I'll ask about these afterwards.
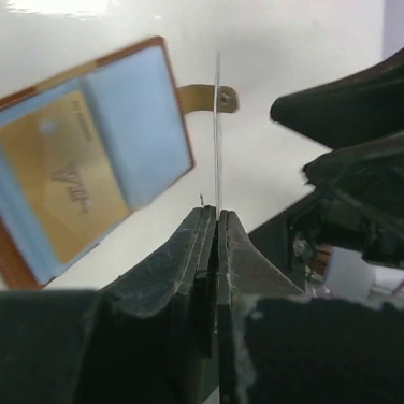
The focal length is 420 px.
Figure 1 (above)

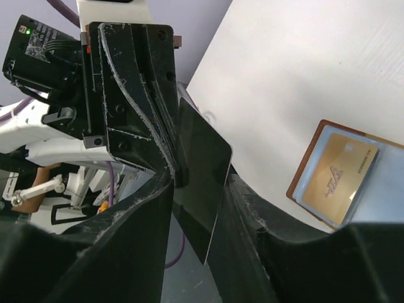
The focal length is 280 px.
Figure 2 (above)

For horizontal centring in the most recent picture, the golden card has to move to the left.
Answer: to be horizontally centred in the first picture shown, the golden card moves right.
